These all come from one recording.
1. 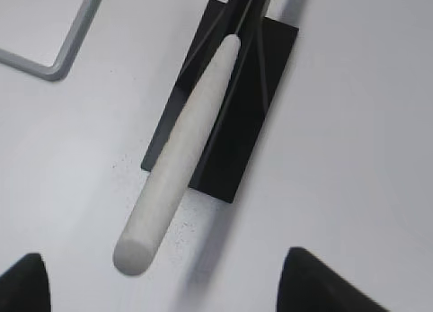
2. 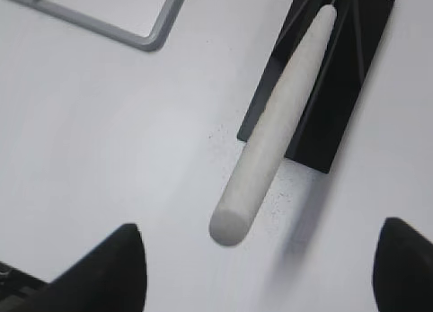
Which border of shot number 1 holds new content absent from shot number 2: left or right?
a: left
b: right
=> b
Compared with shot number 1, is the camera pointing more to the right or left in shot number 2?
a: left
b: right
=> a
